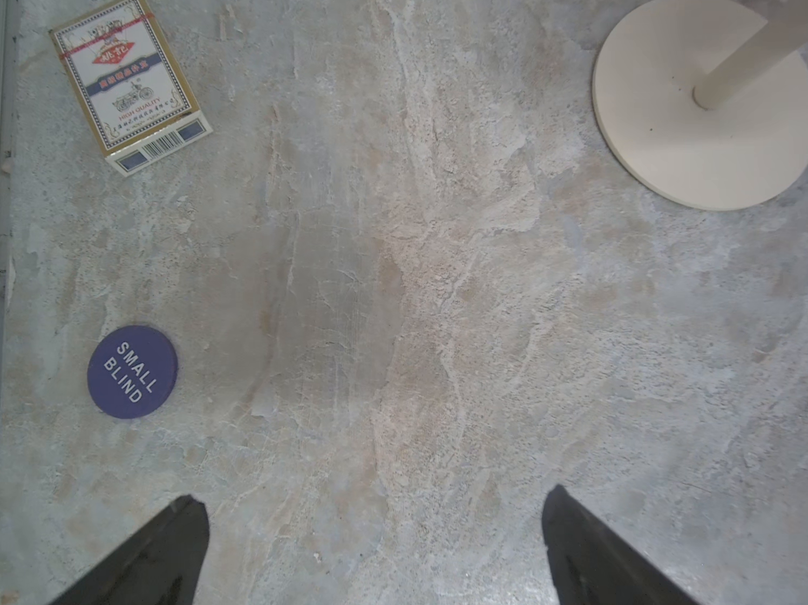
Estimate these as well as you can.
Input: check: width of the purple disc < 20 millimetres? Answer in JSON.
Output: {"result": false}
